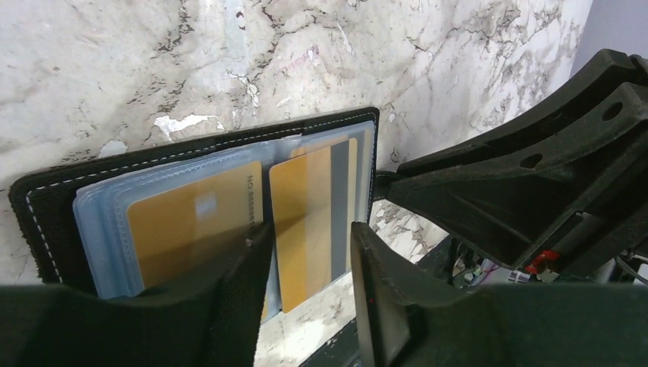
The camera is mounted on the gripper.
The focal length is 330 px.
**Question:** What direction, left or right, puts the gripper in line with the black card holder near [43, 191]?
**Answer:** Left.

